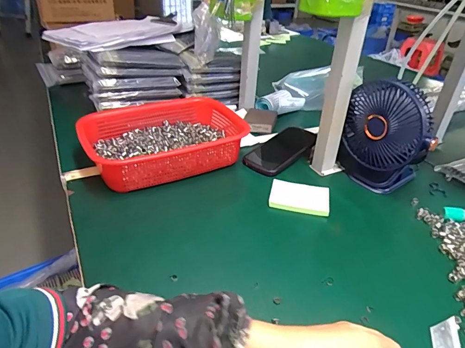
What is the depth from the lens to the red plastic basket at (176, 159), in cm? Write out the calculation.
Edge pixels: (86, 156), (249, 126)
Actual size across the line of sight ~ 31.1 cm
Size in the image = sqrt((249 - 86)**2 + (156 - 126)**2) = 166 px
Focal length ~ 350 px
Depth = focal length * actual size / size in the image = 350 * 31.1 / 166 = 65.6 cm
